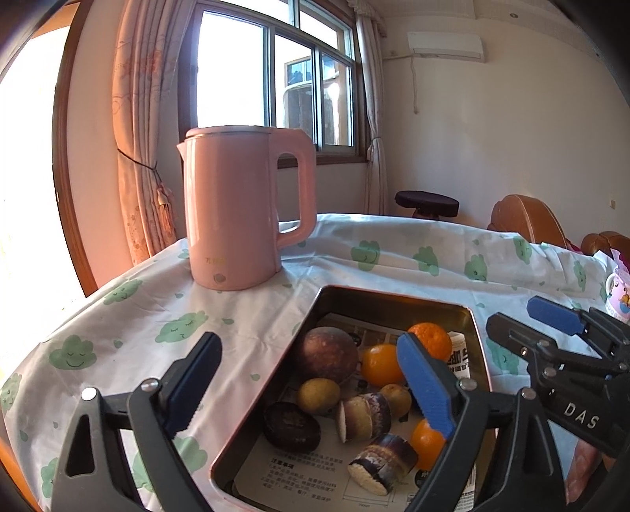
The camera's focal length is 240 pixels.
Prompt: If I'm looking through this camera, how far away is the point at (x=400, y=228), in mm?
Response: Approx. 374 mm

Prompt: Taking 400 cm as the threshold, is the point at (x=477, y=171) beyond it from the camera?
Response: Nope

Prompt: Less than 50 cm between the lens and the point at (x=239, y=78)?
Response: Nope

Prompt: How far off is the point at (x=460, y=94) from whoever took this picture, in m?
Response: Approx. 1.543 m

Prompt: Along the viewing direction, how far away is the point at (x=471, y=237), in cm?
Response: Approx. 33.9 cm

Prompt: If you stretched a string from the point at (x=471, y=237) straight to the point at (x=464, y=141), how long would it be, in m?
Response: Approx. 2.241 m

